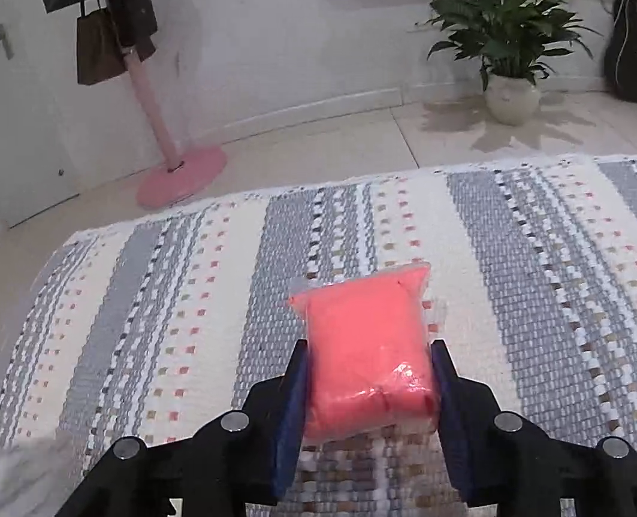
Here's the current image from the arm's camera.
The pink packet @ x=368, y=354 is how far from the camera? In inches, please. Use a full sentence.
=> Seen from the camera, the pink packet @ x=368, y=354 lies at a depth of 4.1 inches.
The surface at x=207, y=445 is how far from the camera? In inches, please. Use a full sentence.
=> Seen from the camera, the surface at x=207, y=445 lies at a depth of 2.7 inches.
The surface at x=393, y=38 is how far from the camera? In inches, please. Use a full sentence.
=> Seen from the camera, the surface at x=393, y=38 lies at a depth of 45.5 inches.
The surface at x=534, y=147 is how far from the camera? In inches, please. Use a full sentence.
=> Seen from the camera, the surface at x=534, y=147 lies at a depth of 37.5 inches.
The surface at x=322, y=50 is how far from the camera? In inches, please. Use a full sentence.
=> Seen from the camera, the surface at x=322, y=50 lies at a depth of 47.2 inches.
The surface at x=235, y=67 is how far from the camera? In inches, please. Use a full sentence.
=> Seen from the camera, the surface at x=235, y=67 lies at a depth of 48.6 inches.
